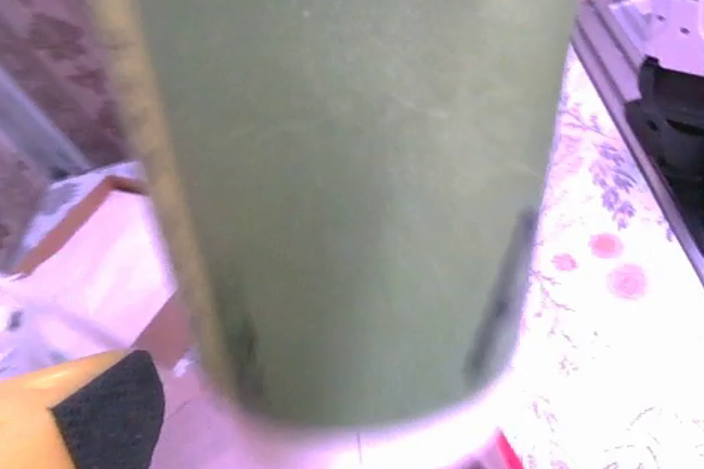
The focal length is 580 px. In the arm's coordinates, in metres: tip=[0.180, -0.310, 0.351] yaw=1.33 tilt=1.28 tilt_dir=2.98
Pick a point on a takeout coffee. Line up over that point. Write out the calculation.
Takeout coffee: pixel (343, 149)
Going straight down, the gripper lands at: (441, 375)
Error right in the image ≈ -0.001 m
Error up in the image ≈ 0.010 m
Image right, in the arm's axes = (cos(yaw), sin(yaw)) = (cos(1.33), sin(1.33)) = (0.238, 0.971)
Image up, in the arm's axes = (-sin(yaw), cos(yaw)) = (-0.971, 0.238)
Move = error right × image right + error up × image up = -0.001 × (0.238, 0.971) + 0.010 × (-0.971, 0.238) = (-0.010, 0.001) m
Target = tip + move = (0.180, -0.310) + (-0.010, 0.001) = (0.170, -0.309) m
Distance to move = √((-0.010)² + 0.001²) = 0.010 m
Lined up before moving (within 0.02 m)? 0.010 < 0.02, so yes
